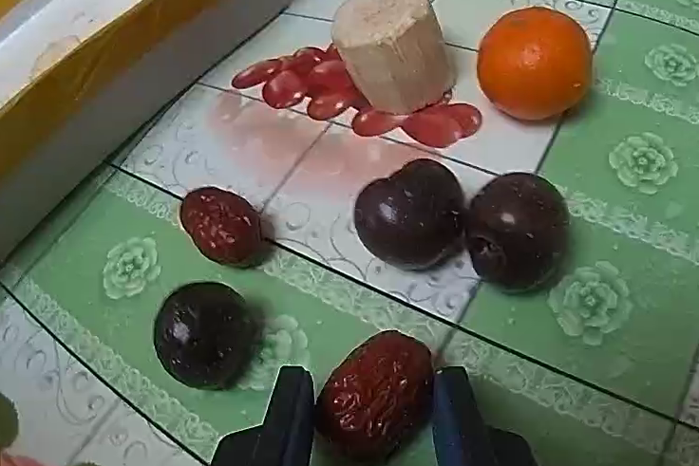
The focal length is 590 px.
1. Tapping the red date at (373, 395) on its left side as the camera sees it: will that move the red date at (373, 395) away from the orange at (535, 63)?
no
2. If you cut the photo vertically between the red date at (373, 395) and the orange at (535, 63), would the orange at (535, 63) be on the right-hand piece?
yes
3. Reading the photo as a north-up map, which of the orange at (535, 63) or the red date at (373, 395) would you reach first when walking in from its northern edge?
the orange
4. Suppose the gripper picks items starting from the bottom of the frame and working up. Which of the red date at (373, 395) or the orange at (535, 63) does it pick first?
the red date
